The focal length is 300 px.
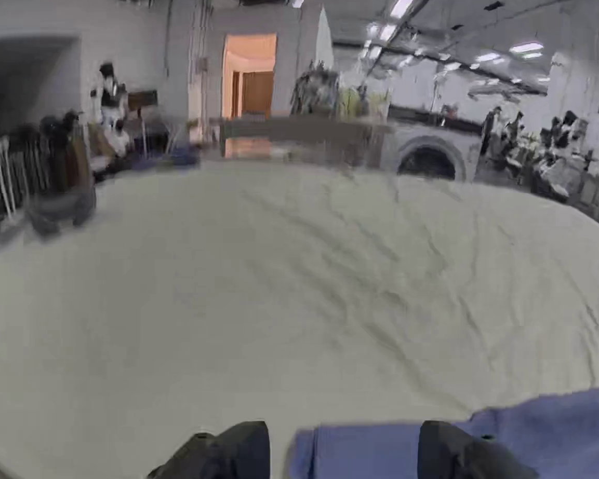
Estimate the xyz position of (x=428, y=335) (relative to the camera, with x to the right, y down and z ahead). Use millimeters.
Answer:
(145, 106, 299)

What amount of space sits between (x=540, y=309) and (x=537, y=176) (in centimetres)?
459.5

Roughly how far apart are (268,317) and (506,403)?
0.898 ft

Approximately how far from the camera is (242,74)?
19.156 ft

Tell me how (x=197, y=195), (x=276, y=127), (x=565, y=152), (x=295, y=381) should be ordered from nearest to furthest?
(x=295, y=381), (x=197, y=195), (x=276, y=127), (x=565, y=152)

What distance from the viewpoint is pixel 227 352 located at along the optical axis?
0.280 meters

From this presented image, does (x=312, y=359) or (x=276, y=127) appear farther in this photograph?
(x=276, y=127)

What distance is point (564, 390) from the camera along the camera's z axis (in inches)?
8.02

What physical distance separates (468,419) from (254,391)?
199 mm

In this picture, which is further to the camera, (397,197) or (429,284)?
(397,197)

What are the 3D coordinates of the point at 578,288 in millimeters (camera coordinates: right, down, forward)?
(531, 68, 390)

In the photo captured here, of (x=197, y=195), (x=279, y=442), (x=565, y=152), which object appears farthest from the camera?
(x=565, y=152)

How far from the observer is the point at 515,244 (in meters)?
0.539

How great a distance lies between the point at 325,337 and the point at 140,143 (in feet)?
18.561

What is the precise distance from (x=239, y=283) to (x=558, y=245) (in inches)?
29.56

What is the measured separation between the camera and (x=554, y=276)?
1.384ft

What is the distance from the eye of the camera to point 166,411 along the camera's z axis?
215 millimetres

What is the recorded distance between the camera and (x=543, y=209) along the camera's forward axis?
0.847m

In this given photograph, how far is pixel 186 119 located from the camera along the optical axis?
216.59 inches

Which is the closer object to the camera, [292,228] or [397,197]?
[292,228]

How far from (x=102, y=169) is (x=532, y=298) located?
12.943 feet

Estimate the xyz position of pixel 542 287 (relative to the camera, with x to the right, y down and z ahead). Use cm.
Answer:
(41.8, 6.6, 39.0)

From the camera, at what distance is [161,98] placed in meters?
5.344
